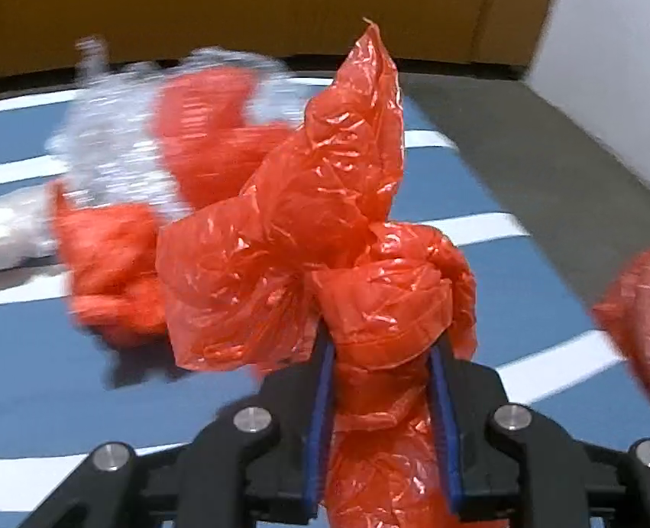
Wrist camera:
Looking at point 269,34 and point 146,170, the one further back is point 269,34.
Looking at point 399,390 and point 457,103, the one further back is point 457,103.
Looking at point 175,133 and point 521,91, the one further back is point 521,91.
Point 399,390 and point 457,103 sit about seventy inches from each other.
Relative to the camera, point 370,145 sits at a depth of five inches.
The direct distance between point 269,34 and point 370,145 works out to sixty-five inches.
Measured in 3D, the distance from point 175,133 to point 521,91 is eighty-one inches.
